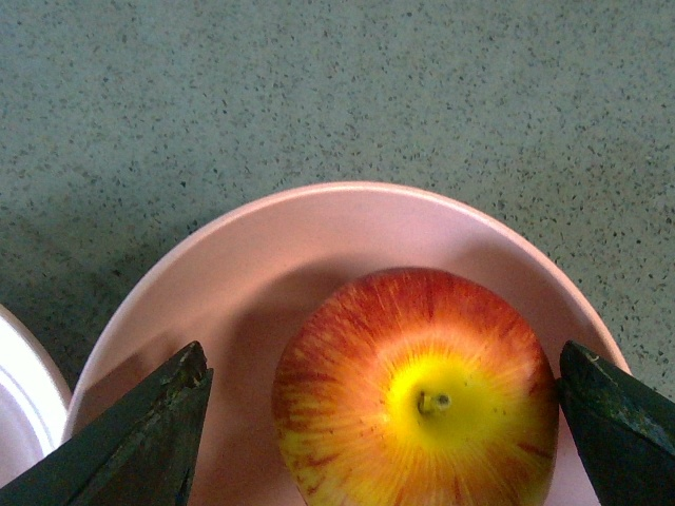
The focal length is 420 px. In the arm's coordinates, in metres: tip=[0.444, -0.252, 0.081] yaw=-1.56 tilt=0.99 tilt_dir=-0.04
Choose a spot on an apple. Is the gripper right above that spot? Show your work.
Apple: at (417, 401)
Where the gripper would land: (374, 347)
Error right in the picture: about 0.007 m
Error up in the picture: about -0.014 m
Picture right, in the arm's axes = (cos(yaw), sin(yaw)) = (cos(-1.56), sin(-1.56)) = (0.011, -1.000)
Picture up, in the arm's axes = (-sin(yaw), cos(yaw)) = (1.000, 0.011)
Move = error right * picture right + error up * picture up = 0.007 * (0.011, -1.000) + (-0.014) * (1.000, 0.011) = (-0.014, -0.007) m
Goal = tip + move = (0.444, -0.252) + (-0.014, -0.007) = (0.430, -0.259) m
Length of the move = sqrt((-0.014)^2 + (-0.007)^2) = 0.016 m
Lined up (within 0.02 m)? 0.016 < 0.02, so yes
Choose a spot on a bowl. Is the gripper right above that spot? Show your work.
Bowl: at (317, 242)
Where the gripper would land: (374, 347)
Error right in the picture: about -0.015 m
Error up in the picture: about 0.034 m
Picture right, in the arm's axes = (cos(yaw), sin(yaw)) = (cos(-1.56), sin(-1.56)) = (0.011, -1.000)
Picture up, in the arm's axes = (-sin(yaw), cos(yaw)) = (1.000, 0.011)
Move = error right * picture right + error up * picture up = -0.015 * (0.011, -1.000) + 0.034 * (1.000, 0.011) = (0.034, 0.015) m
Goal = tip + move = (0.444, -0.252) + (0.034, 0.015) = (0.478, -0.237) m
Length of the move = sqrt(0.034^2 + 0.015^2) = 0.037 m
Lined up (within 0.02 m)? 0.037 >= 0.02, so no
